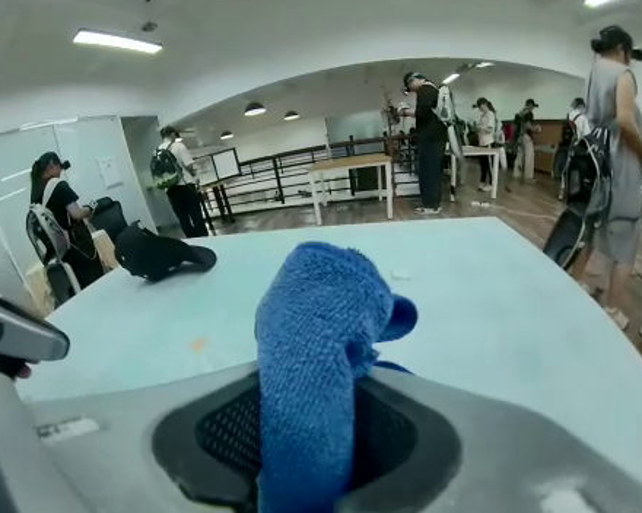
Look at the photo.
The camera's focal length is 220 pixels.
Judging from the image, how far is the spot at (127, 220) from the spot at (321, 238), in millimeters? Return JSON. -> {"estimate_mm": 3762}
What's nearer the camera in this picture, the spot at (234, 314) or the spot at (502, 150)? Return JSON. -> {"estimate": "spot at (234, 314)"}
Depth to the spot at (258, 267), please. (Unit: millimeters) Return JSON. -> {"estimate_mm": 449}
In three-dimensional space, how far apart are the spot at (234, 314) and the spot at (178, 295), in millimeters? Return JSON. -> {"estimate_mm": 167}
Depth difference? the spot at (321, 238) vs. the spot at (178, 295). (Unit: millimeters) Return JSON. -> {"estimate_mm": 144}
